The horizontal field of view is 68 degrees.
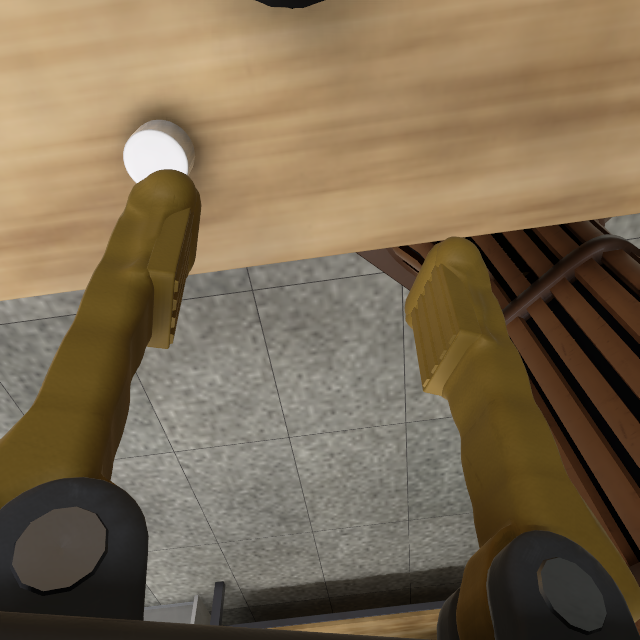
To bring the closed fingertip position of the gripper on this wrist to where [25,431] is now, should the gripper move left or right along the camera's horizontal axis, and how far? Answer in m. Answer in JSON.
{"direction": "left", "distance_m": 0.037}

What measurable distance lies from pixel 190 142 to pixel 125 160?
3.3cm

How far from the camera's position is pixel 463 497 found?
6.157ft

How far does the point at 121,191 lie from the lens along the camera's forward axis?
0.258 metres

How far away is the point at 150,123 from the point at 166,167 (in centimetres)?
2.3

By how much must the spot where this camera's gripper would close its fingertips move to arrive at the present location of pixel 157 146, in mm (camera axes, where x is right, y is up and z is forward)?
(-75, 64, 92)

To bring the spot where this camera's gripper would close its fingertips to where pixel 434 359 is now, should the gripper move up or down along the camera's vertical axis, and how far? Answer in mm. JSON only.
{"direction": "down", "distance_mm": 28}

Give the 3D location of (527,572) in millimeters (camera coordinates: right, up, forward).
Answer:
(28, -34, 64)

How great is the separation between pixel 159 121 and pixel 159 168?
0.98 inches

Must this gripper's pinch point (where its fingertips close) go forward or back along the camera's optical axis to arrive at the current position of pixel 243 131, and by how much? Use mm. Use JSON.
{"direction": "forward", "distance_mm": 109}

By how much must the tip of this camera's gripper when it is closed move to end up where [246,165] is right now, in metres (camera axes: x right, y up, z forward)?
(-0.037, 0.064, 0.119)

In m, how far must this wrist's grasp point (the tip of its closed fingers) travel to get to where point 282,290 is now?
1.137

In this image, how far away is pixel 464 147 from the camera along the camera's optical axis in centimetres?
25.4

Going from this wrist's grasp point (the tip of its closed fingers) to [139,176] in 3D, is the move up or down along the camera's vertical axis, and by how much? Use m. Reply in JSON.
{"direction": "up", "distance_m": 0.052}

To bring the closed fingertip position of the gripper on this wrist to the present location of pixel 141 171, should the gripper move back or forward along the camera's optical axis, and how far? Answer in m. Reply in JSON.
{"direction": "forward", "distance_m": 0.098}

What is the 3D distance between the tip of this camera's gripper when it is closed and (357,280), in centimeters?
113.3

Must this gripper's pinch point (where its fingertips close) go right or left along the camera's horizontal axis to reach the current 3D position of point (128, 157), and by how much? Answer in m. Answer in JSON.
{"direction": "left", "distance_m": 0.090}

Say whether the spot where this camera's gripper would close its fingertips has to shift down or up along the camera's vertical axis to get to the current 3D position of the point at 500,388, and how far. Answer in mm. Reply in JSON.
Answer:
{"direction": "down", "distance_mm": 33}

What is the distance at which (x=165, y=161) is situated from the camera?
230mm

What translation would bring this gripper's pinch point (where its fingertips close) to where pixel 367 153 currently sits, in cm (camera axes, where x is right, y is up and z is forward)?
(2.8, 7.0, 11.9)
